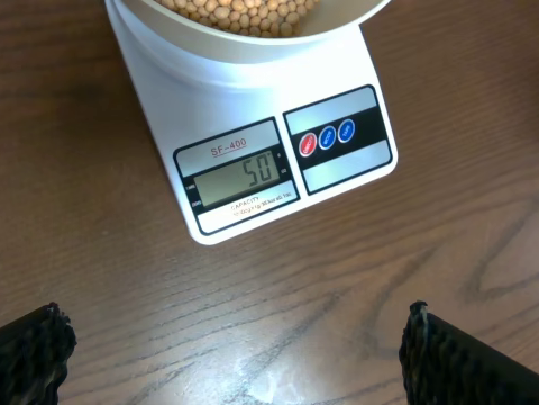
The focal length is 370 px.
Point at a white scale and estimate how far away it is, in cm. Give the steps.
Location: (273, 135)
Opposite edges: (149, 126), (365, 46)
Apparent size = sqrt((365 - 149)^2 + (126 - 46)^2) = 230 px
Actual size: about 15.1 cm
Depth = focal length * actual size / apparent size = 370 * 15.1 / 230 = 24.3 cm
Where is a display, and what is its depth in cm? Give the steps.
Location: (248, 173)
Opposite edges: (199, 192), (275, 164)
Apparent size = sqrt((275 - 199)^2 + (192 - 164)^2) = 81 px
Actual size: about 5.1 cm
Depth = focal length * actual size / apparent size = 370 * 5.1 / 81 = 23.3 cm
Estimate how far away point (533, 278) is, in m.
0.287
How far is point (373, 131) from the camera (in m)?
0.243
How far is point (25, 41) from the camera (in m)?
0.221
